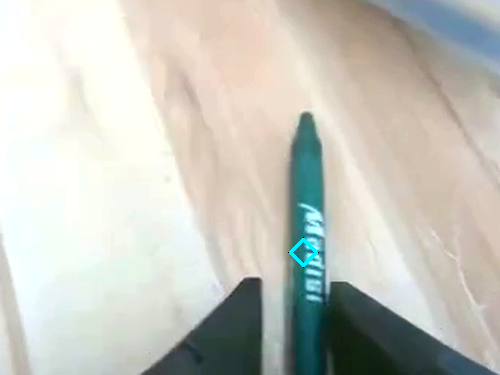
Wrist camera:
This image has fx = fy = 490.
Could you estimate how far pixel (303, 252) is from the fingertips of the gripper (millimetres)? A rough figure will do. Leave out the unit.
20
